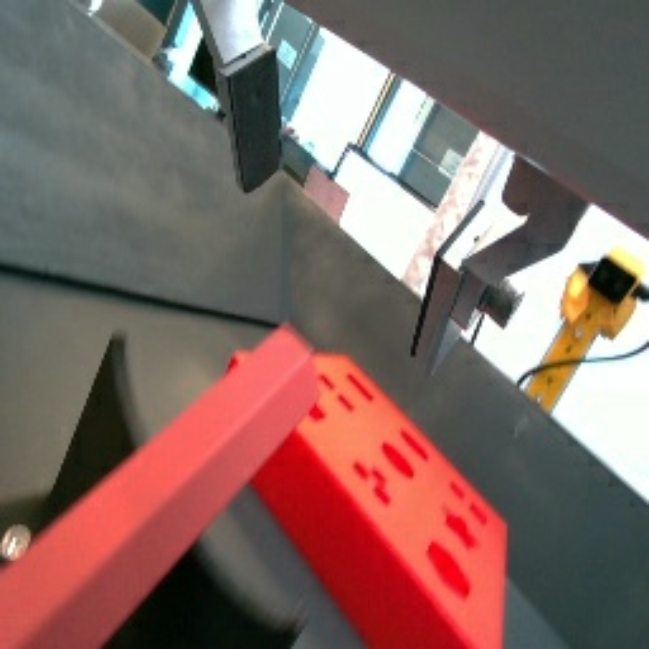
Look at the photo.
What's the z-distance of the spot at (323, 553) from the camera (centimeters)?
26.5 cm.
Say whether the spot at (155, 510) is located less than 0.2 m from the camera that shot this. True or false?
True.
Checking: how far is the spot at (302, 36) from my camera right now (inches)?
187.9 in.
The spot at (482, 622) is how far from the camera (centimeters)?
24.7 cm.
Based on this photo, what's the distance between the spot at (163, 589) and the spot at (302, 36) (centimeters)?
535.7 cm.
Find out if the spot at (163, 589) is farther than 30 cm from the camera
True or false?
False.
